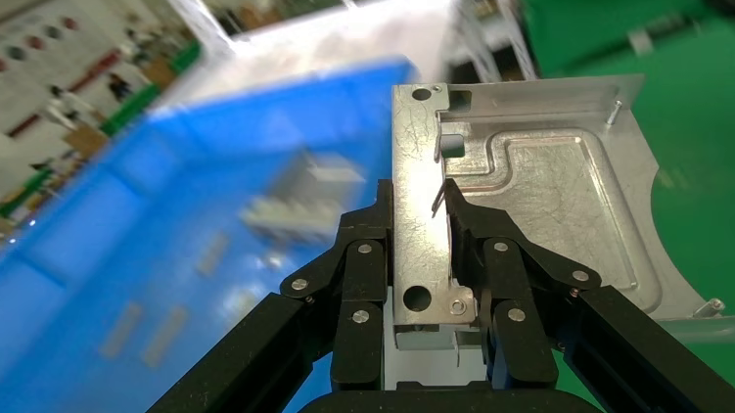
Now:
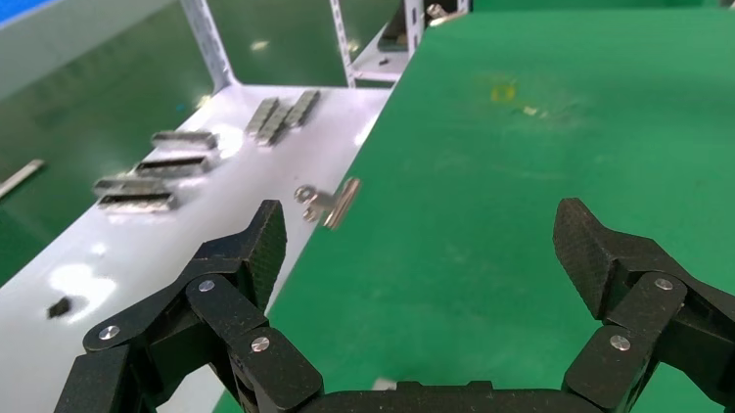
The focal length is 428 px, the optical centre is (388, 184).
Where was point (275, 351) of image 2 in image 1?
on the gripper
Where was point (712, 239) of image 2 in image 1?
out of view
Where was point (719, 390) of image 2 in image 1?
on the gripper
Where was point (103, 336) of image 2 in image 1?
on the gripper
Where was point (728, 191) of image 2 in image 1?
out of view
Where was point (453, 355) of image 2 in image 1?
out of view
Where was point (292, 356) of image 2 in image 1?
on the gripper
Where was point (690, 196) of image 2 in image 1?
out of view
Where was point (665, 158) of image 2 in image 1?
out of view
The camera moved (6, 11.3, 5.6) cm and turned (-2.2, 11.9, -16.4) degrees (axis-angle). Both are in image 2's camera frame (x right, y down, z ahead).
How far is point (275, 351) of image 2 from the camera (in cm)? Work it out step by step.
In image 1: it moves with the camera, so can't triangulate
Estimated depth ≈ 8.5 cm
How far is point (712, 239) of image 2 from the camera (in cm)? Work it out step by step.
In image 1: out of view, so can't triangulate
Estimated depth ≈ 36.6 cm
